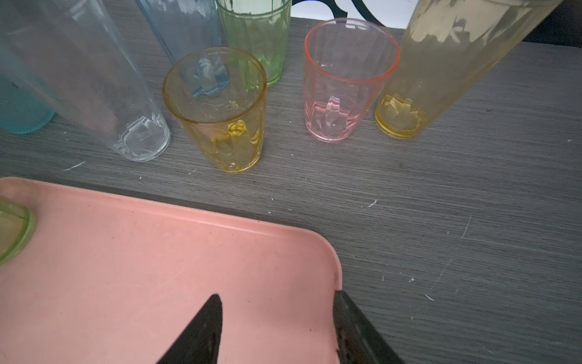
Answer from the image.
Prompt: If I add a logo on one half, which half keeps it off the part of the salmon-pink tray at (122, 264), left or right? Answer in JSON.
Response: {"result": "right"}

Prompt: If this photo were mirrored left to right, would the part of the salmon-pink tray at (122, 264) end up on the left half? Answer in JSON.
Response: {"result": "no"}

